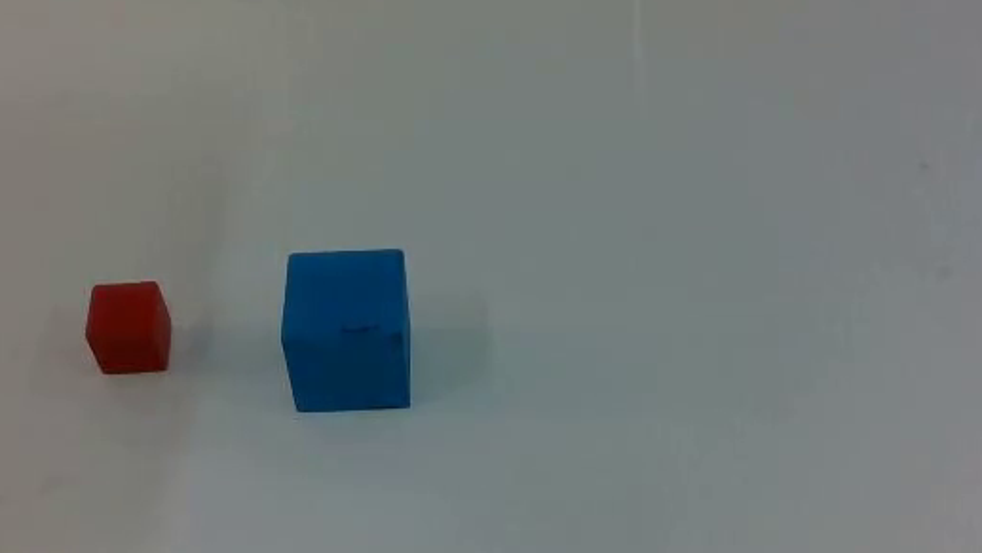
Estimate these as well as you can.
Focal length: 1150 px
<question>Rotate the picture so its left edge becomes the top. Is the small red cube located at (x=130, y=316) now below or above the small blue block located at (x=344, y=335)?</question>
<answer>Above.</answer>
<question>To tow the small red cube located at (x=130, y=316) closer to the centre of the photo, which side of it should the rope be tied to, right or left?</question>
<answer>Right.</answer>
